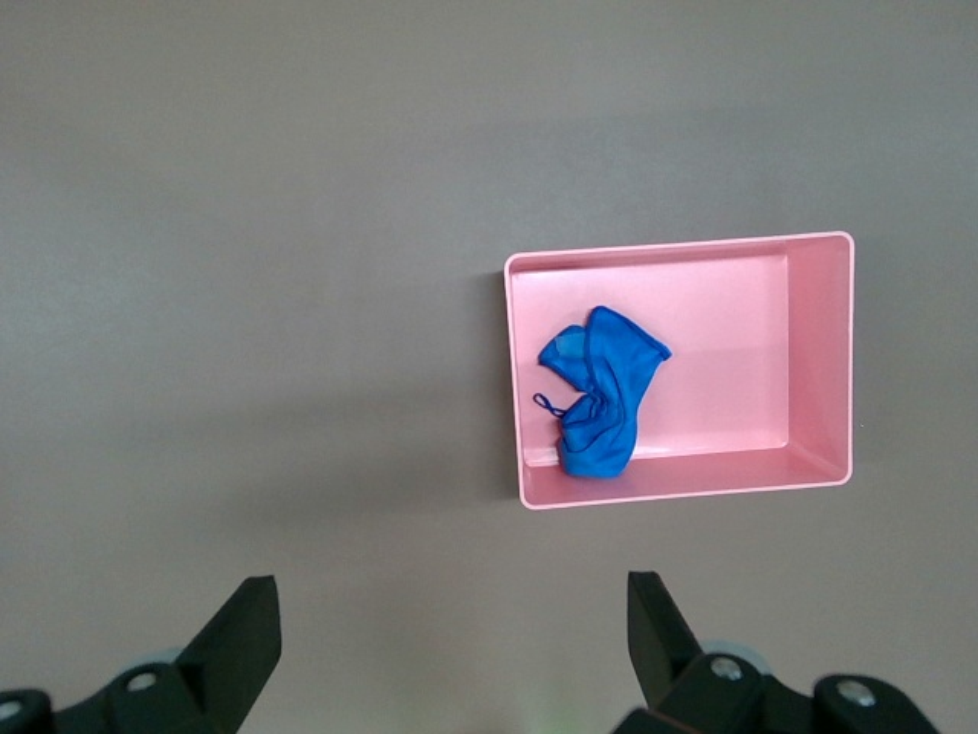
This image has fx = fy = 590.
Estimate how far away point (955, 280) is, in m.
0.64
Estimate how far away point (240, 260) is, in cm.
62.6
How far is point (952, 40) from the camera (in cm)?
60.1
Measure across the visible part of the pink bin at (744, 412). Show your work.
Real size: about 33.5 cm
Opposite edges: (512, 382), (852, 359)
Size in the image = sqrt((852 - 512)^2 + (382 - 359)^2) = 341 px
